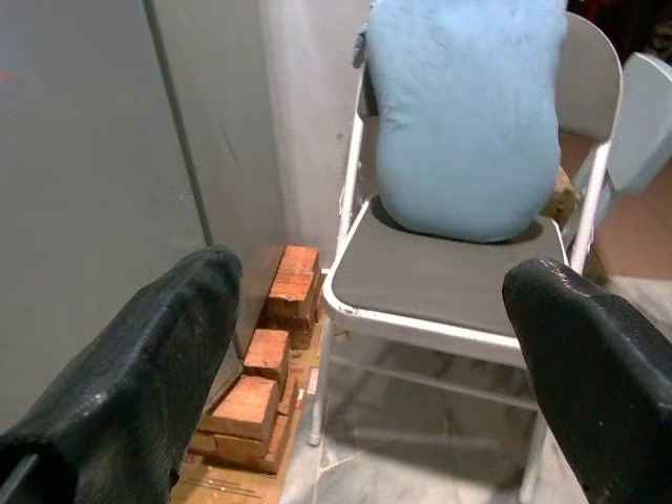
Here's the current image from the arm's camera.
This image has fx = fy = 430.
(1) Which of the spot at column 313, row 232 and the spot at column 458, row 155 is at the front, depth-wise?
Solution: spot at column 458, row 155
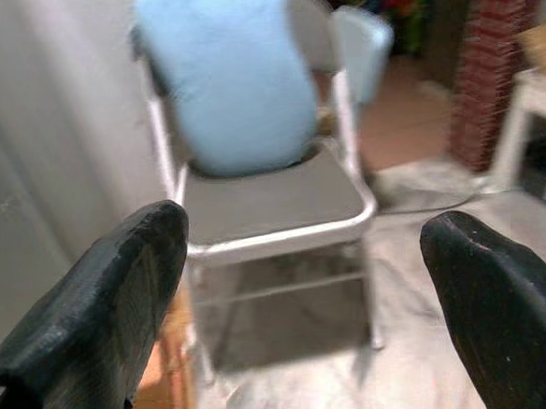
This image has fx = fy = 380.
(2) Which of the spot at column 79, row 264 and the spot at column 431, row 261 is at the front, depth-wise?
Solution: spot at column 79, row 264
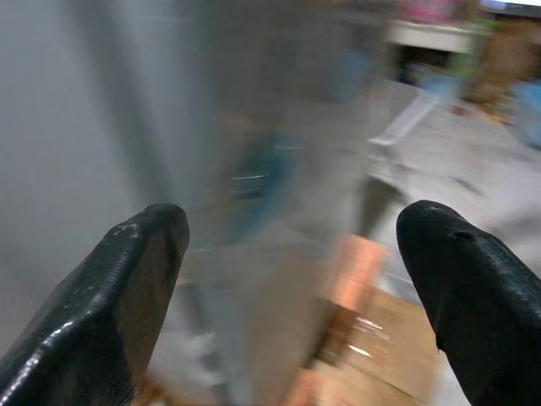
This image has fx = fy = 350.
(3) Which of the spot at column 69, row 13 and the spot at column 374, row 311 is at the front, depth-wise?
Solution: spot at column 69, row 13
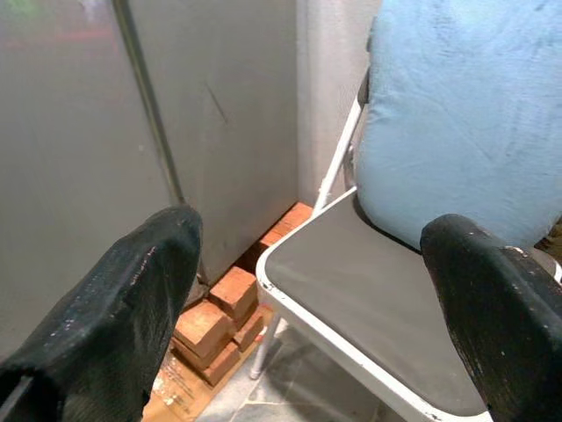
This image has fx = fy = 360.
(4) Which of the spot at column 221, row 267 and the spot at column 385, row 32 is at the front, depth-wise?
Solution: spot at column 385, row 32
